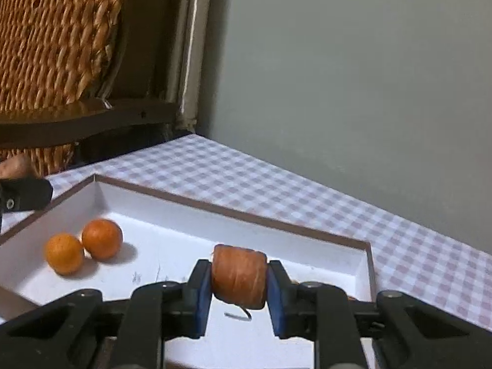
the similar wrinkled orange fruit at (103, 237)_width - 41 millimeters
